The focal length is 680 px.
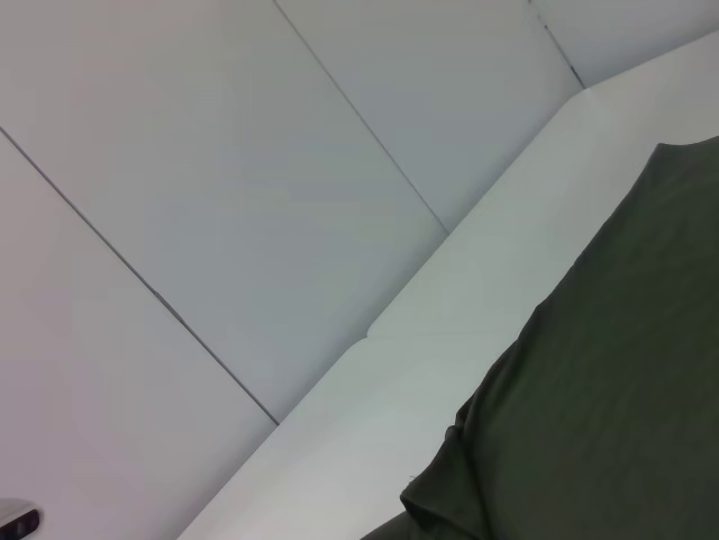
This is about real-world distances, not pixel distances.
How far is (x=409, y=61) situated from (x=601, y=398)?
67.7 cm

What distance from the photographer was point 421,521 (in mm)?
477

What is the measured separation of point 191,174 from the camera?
866 mm

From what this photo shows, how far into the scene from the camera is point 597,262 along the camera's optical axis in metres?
0.641

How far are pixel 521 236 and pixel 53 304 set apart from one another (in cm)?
55.2

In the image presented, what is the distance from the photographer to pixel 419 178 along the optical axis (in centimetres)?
102.6

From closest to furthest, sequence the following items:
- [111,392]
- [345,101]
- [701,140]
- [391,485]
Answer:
1. [391,485]
2. [701,140]
3. [111,392]
4. [345,101]

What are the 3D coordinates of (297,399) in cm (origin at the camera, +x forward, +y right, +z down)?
(91.7, -9.2, 17.1)

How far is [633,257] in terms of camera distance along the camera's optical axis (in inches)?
23.93

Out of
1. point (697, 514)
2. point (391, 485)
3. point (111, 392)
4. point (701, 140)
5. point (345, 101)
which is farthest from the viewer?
point (345, 101)

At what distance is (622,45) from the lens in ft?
3.464

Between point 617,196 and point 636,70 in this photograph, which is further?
point 636,70

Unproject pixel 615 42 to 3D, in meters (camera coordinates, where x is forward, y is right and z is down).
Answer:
(1.061, 0.385, -0.356)

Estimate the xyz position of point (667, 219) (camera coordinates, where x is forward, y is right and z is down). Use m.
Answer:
(0.621, 0.273, -0.048)

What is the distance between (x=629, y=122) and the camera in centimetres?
89.2

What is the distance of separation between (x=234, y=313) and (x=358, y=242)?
0.208 m

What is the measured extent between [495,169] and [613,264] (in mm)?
501

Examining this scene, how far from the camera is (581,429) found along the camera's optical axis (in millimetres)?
476

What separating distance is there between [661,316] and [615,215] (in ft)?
0.633

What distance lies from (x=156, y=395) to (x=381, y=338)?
28.5cm

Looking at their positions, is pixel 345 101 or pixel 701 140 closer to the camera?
pixel 701 140

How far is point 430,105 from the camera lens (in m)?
1.038
